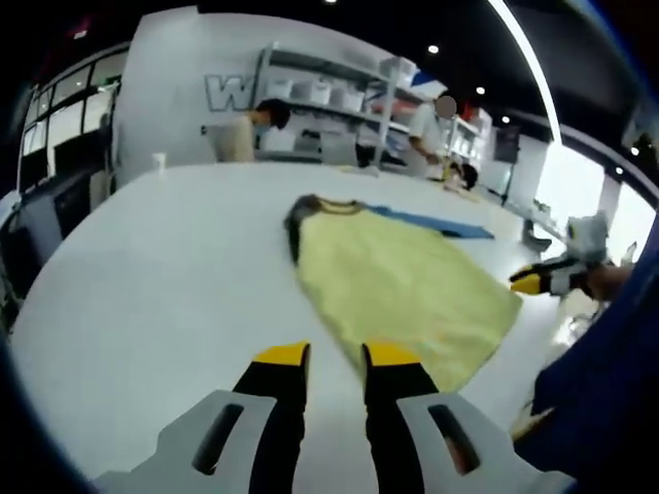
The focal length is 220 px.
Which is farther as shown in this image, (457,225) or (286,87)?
(286,87)

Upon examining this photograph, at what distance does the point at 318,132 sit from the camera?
2.645m

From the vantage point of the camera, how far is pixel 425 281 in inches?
11.49

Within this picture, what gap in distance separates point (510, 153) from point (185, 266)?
7.724 feet

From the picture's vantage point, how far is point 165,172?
68.0cm

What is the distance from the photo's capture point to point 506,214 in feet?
3.790

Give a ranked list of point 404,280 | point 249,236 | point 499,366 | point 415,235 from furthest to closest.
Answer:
point 415,235
point 249,236
point 404,280
point 499,366

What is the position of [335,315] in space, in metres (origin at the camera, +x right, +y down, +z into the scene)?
(0.000, 0.067, 0.210)

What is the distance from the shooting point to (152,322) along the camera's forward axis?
0.149m

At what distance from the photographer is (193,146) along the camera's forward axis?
1.948m

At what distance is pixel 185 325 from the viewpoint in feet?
0.531

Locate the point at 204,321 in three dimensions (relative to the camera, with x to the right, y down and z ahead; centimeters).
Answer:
(-12.3, 7.0, 17.3)

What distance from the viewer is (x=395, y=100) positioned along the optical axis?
2.753 meters

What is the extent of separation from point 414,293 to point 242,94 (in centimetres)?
277.9

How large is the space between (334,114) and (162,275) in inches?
118.65

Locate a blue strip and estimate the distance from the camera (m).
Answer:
(437, 222), 0.566 m

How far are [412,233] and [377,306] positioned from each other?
263 mm

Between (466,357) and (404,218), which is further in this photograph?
(404,218)
